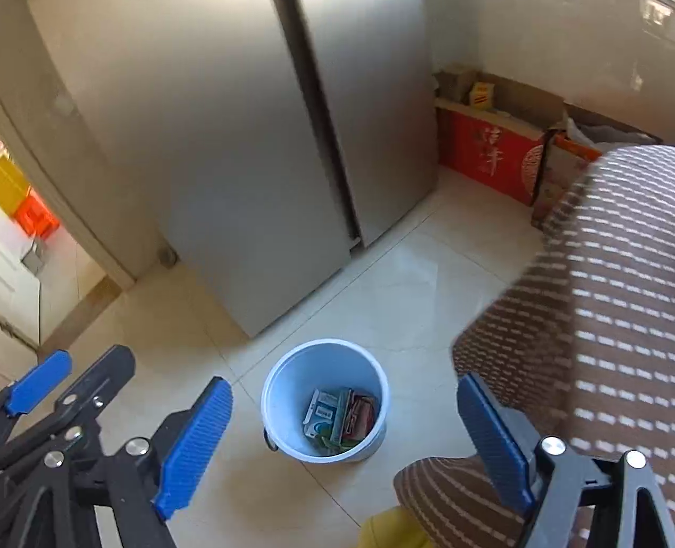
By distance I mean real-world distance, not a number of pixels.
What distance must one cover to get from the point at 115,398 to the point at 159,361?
0.245 meters

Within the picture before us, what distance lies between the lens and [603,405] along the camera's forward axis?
0.297 ft

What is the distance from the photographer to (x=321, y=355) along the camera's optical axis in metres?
0.658

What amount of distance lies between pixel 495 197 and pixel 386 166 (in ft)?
1.667

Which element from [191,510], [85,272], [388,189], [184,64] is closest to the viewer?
[184,64]

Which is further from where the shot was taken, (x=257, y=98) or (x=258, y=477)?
(x=258, y=477)

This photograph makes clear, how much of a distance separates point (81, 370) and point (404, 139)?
1.551 metres

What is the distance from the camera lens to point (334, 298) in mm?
1001

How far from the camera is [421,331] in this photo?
2.856 ft

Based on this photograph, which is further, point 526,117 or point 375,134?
point 526,117

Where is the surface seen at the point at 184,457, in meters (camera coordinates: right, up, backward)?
(-0.042, -0.050, -0.072)

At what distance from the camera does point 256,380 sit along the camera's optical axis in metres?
0.880

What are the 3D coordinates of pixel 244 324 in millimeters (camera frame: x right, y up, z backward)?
(-262, -140, -883)

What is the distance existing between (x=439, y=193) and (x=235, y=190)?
32.65 inches

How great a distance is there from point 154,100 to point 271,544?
3.196 feet

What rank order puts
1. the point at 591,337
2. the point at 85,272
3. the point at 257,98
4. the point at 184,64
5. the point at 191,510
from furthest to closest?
the point at 85,272 > the point at 191,510 > the point at 257,98 > the point at 184,64 > the point at 591,337

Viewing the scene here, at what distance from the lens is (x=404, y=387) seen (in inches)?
30.83

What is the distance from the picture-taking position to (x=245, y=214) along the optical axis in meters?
0.700

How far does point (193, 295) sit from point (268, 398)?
70.8cm

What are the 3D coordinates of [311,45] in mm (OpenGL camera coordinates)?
(-55, 478, -559)

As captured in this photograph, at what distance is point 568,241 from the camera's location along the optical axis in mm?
149

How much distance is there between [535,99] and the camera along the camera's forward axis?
3.021 feet

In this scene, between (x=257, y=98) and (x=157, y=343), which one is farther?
(x=157, y=343)
